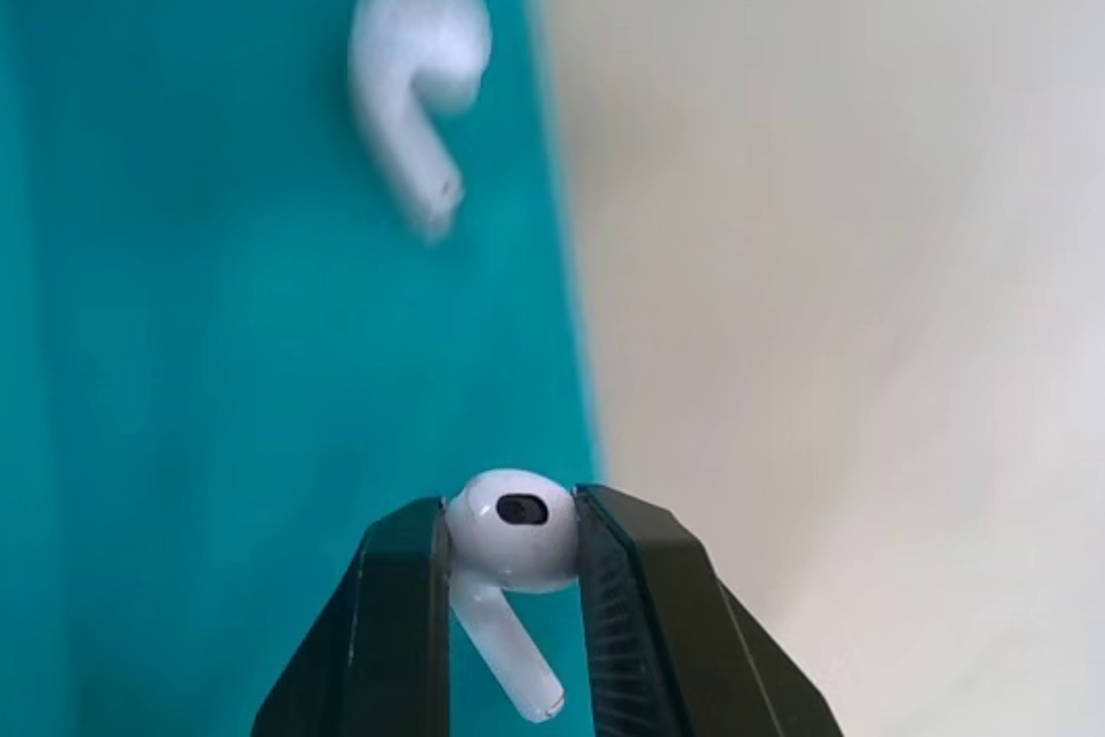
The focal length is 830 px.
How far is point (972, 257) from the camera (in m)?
0.153
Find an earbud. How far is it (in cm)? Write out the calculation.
Location: (423, 21)
Edge pixels: (351, 85), (467, 108)
Size in pixels = √((467 − 351)² + (108 − 85)²) = 118 px
Physical size ≈ 2.0 cm
Depth = focal length × physical size / size in pixels = 830 × 2.0 / 118 = 14.1 cm
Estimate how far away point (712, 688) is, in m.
0.064
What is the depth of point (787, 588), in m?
0.142
